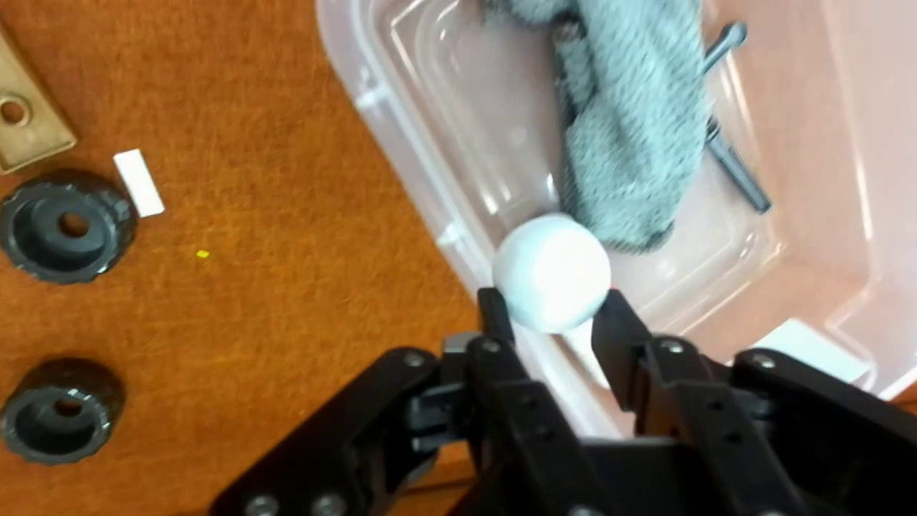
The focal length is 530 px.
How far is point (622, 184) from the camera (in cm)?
34.6
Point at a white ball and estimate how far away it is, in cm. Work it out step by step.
Position in the image: (552, 269)
Opposite edges: (528, 222), (578, 325)
Size in pixels = sqrt((578 - 528)^2 + (325 - 222)^2) = 114 px
True size: about 3.5 cm
Depth = focal length * true size / size in pixels = 530 * 3.5 / 114 = 16.3 cm
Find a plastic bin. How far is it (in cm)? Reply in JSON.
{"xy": [810, 264], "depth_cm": 43.6}
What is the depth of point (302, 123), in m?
0.325
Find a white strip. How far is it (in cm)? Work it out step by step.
Position in the image: (129, 160)
Opposite edges: (125, 152), (154, 214)
Size in pixels = sqrt((154 - 125)^2 + (214 - 152)^2) = 68 px
True size: about 3.9 cm
Depth = focal length * true size / size in pixels = 530 * 3.9 / 68 = 30.4 cm
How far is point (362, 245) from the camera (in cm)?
36.4
